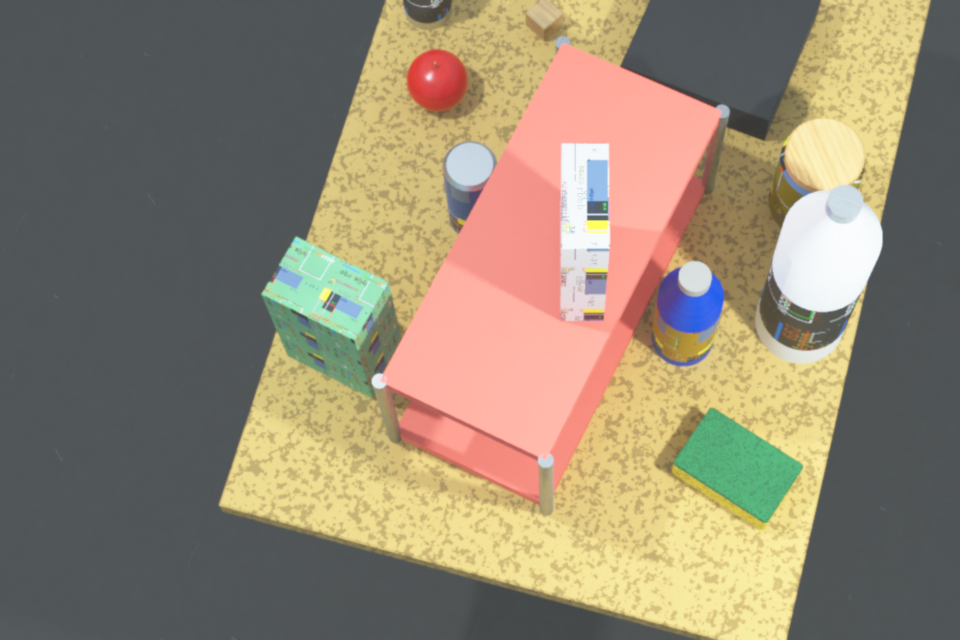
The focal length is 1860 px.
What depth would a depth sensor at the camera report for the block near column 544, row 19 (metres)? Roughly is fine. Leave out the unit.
2.0

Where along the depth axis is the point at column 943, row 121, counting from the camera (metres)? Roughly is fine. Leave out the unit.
2.7

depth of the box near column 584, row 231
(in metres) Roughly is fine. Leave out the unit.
1.5

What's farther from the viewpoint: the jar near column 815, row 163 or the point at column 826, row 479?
point at column 826, row 479

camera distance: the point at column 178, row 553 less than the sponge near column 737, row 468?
Nope.

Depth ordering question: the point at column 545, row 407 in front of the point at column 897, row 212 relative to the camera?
Yep.

